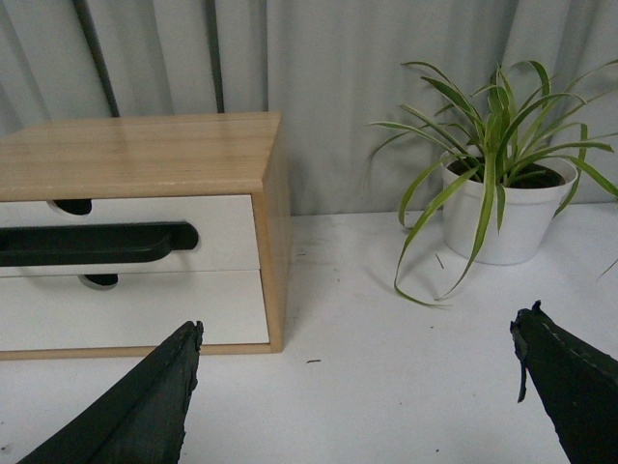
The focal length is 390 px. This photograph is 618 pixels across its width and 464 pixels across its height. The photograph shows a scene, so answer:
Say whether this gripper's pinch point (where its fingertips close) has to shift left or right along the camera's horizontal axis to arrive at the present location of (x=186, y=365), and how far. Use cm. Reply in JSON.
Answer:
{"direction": "left", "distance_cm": 3.7}

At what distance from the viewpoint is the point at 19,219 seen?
345 mm

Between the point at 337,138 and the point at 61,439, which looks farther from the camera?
the point at 337,138

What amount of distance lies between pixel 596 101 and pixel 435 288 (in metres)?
0.38

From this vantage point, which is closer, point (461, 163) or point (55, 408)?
point (55, 408)

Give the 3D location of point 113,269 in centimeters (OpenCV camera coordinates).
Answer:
(-18.5, 3.1, 36.1)

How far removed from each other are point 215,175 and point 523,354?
11.29 inches

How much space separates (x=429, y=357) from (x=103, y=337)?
36.0 centimetres

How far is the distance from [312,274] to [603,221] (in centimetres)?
52.1

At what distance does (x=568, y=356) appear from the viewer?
0.08 m

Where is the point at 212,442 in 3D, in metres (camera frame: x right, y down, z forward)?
(-0.088, 0.187, 0.348)

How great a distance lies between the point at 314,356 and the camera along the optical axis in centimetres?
43.0

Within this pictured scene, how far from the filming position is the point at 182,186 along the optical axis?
0.33m

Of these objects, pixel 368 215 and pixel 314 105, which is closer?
pixel 314 105

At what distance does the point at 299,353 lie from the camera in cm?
43.5

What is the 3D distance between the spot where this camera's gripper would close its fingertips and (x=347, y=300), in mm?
419

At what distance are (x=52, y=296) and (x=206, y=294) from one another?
0.514 ft

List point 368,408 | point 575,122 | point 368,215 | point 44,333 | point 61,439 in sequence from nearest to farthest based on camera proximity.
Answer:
point 61,439, point 368,408, point 44,333, point 575,122, point 368,215

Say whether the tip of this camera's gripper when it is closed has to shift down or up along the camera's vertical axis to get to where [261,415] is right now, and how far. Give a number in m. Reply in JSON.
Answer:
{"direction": "down", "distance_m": 0.150}

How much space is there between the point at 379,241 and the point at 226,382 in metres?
0.34

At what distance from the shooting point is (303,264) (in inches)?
23.17

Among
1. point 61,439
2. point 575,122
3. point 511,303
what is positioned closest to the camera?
point 61,439

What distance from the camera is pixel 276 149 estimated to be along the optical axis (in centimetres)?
44.5

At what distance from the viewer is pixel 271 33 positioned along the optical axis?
530mm

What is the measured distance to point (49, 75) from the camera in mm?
556

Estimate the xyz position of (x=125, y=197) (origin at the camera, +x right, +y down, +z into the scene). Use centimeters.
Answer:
(-15.9, -3.4, 33.0)

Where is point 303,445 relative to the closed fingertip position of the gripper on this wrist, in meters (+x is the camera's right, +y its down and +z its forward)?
(-0.013, 0.164, 0.242)
